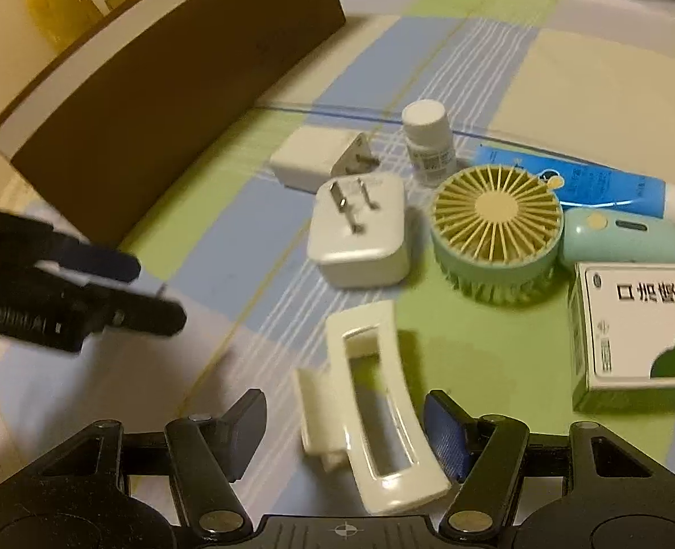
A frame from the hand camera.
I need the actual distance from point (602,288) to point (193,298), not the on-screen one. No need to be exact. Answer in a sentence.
I'd say 22 centimeters.
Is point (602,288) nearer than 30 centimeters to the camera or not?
yes
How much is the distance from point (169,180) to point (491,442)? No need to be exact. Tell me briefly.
Close to 32 centimeters.
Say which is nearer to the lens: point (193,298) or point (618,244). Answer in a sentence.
That would be point (618,244).
